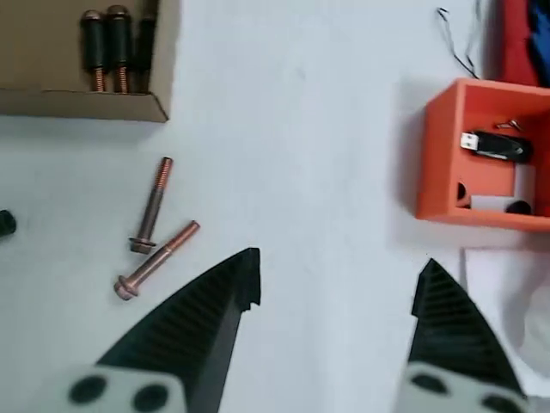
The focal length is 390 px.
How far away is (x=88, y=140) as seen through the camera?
0.300m

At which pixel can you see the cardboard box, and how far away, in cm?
(86, 106), 27.8 cm

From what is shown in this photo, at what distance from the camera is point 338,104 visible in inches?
12.39

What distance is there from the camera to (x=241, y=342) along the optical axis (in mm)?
288

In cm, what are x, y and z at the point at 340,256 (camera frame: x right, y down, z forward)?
(4.5, 3.9, 30.1)

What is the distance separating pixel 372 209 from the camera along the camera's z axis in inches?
12.06

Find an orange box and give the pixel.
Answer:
[443,172]

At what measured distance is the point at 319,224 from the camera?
0.992 ft

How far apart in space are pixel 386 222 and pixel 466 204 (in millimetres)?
64

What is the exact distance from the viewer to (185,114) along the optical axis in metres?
0.307

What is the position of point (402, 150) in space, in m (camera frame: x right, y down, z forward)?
(0.097, -0.046, 0.313)

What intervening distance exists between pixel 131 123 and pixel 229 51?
9.7cm

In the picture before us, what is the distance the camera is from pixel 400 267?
0.302 metres

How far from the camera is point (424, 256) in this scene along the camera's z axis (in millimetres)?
304

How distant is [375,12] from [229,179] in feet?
0.610

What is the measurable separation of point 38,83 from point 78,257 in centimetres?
13.9
